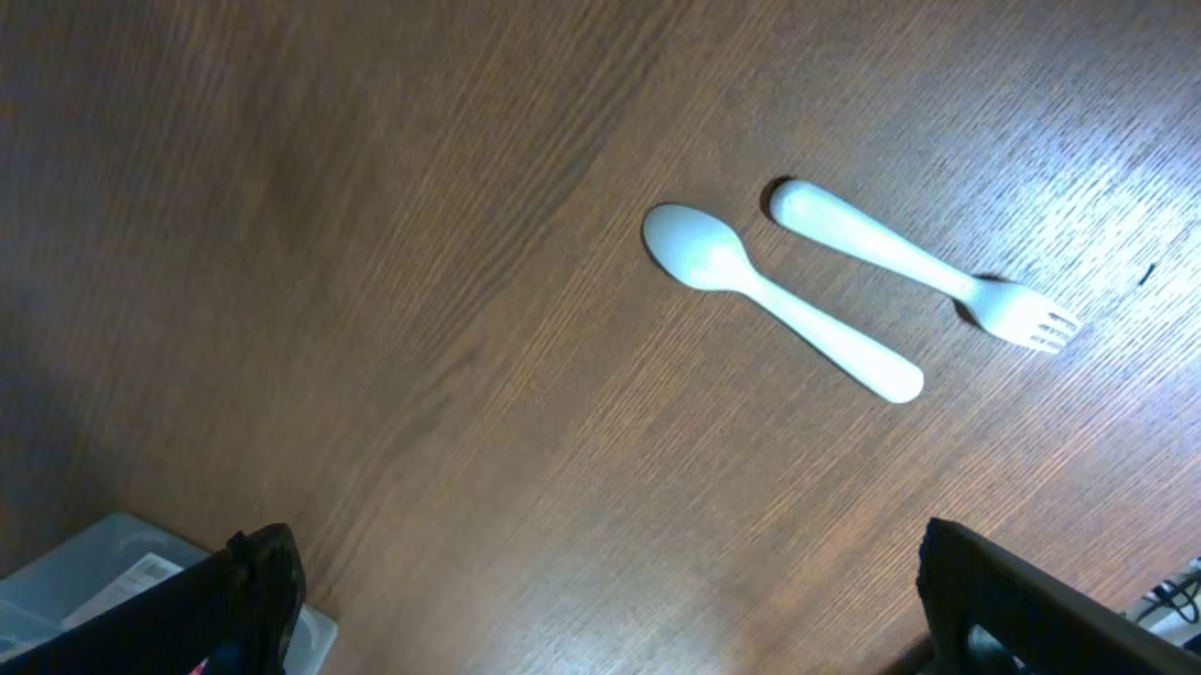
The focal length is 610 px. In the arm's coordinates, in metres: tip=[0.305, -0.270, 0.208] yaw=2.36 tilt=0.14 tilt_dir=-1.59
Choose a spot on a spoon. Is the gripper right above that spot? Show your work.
Spoon: at (695, 244)
Where the gripper would land: (640, 265)
Error right in the picture ~ 0.026 m
Error up in the picture ~ 0.013 m
Picture right, in the arm's axes = (cos(yaw), sin(yaw)) = (cos(2.36), sin(2.36)) = (-0.710, 0.704)
Picture up, in the arm's axes = (-sin(yaw), cos(yaw)) = (-0.704, -0.710)
Move = error right * picture right + error up * picture up = 0.026 * (-0.710, 0.704) + 0.013 * (-0.704, -0.710) = (-0.028, 0.009) m
Goal = tip + move = (0.305, -0.270) + (-0.028, 0.009) = (0.277, -0.261) m
Distance to move = sqrt((-0.028)**2 + 0.009**2) = 0.029 m
Lined up (within 0.02 m)? 0.029 >= 0.02, so no
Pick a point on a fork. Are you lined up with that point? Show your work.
Fork: at (1016, 312)
Where the gripper would land: (640, 265)
Error right in the picture ~ 0.173 m
Error up in the picture ~ -0.016 m
Picture right, in the arm's axes = (cos(yaw), sin(yaw)) = (cos(2.36), sin(2.36)) = (-0.710, 0.704)
Picture up, in the arm's axes = (-sin(yaw), cos(yaw)) = (-0.704, -0.710)
Move = error right * picture right + error up * picture up = 0.173 * (-0.710, 0.704) + (-0.016) * (-0.704, -0.710) = (-0.112, 0.133) m
Goal = tip + move = (0.305, -0.270) + (-0.112, 0.133) = (0.193, -0.137) m
Distance to move = sqrt((-0.112)**2 + 0.133**2) = 0.174 m
Lined up (within 0.02 m)? 0.174 >= 0.02, so no
